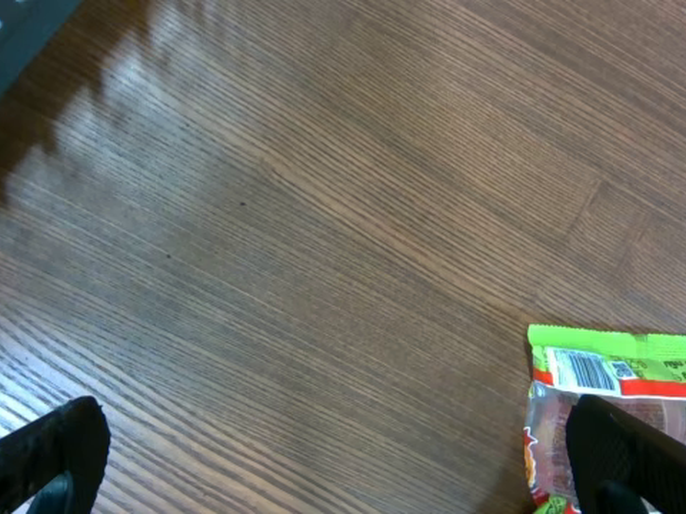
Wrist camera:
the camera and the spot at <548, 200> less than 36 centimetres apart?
yes
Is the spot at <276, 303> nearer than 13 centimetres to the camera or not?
no
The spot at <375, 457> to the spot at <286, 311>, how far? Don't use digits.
nine centimetres
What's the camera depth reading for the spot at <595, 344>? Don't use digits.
twenty-six centimetres
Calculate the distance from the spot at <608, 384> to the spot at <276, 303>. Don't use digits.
nineteen centimetres
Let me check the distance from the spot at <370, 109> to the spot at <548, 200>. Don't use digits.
eleven centimetres
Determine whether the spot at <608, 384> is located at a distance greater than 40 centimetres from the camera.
no
